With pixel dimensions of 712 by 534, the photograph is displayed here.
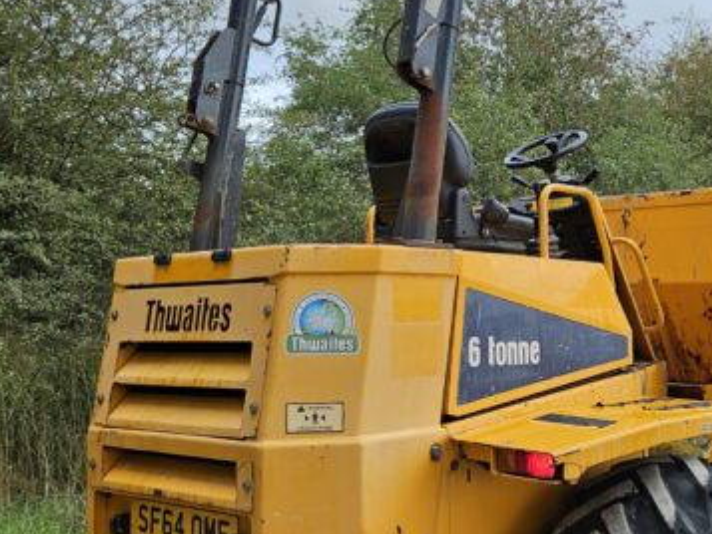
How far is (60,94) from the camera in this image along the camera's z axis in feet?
27.0

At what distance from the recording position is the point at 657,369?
3903 millimetres

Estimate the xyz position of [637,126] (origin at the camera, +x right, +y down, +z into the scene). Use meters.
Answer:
(3.60, -1.82, 12.95)

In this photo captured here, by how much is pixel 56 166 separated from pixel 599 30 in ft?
26.6

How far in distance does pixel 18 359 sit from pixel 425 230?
490 cm

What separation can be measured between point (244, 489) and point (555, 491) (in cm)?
103

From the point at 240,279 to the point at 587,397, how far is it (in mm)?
1224

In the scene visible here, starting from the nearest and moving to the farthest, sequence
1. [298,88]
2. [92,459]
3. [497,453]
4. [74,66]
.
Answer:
[497,453]
[92,459]
[74,66]
[298,88]

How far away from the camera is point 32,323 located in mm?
7656

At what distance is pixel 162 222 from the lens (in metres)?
8.57

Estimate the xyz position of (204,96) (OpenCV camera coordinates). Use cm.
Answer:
(-51, -59, 372)

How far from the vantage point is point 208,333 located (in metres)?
3.09

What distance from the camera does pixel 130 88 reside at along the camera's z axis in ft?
28.5

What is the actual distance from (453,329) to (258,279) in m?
0.56

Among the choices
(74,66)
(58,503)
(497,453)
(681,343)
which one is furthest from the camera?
(74,66)

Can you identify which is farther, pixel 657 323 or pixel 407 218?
pixel 657 323

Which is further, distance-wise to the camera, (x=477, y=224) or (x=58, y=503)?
(x=58, y=503)

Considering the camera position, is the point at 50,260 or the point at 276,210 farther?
the point at 276,210

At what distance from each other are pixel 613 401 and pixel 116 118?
6.02m

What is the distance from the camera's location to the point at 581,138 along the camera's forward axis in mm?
3977

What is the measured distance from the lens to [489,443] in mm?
2811

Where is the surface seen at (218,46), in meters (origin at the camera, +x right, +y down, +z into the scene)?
(-0.47, -0.77, 3.76)

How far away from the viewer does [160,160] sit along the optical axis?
8.76m
